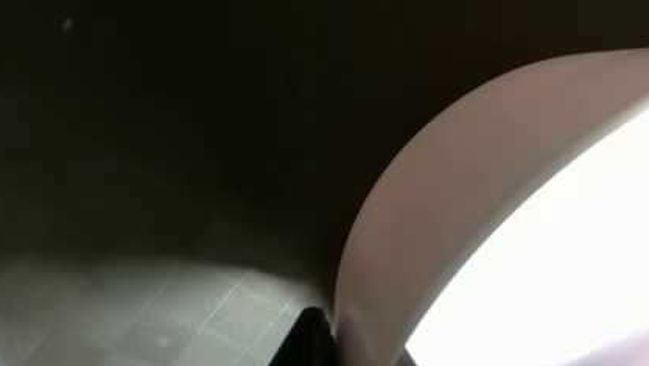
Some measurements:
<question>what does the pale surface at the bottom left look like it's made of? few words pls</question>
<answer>Woven fabric or a textured mat, by the look of it</answer>
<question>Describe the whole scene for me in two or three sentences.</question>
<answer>A big pale, curved object, possibly a bowl or dish, fills the right side, with a blown-out bright white area inside its rim. The upper left is almost black, and a greyish surface with thin light lines shows at the bottom left. A small dark pointed shape sits at the bottom edge, next to the curved object.</answer>
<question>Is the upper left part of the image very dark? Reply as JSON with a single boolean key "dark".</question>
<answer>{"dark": true}</answer>
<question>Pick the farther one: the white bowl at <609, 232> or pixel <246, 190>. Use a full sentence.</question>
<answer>Of the white bowl at <609, 232> and pixel <246, 190>, the more remote from the camera is the white bowl at <609, 232>.</answer>
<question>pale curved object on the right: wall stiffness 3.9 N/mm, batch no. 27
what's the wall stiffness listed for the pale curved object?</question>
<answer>3.9 N/mm</answer>
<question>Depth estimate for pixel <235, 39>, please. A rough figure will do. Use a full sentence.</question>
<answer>From where the picture was taken, pixel <235, 39> is about 0.08 m away.</answer>
